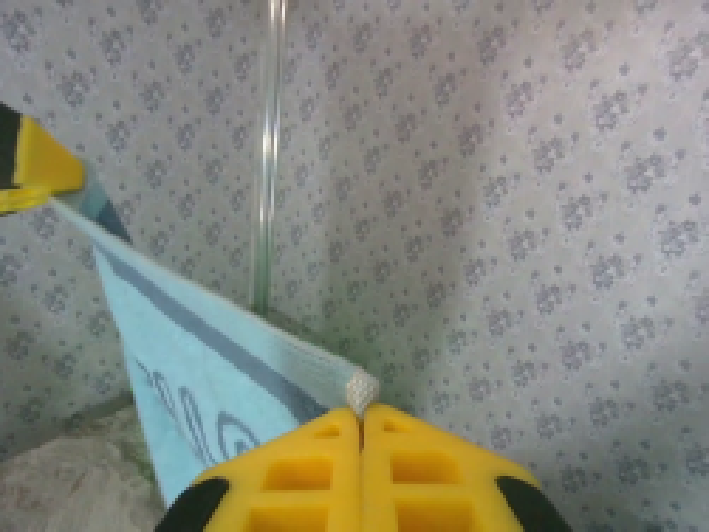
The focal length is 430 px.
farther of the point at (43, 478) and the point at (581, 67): point at (43, 478)
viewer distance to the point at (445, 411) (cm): 77.6
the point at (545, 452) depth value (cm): 67.1
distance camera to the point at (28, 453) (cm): 68.4
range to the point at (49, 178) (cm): 20.7
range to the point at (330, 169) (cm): 83.2
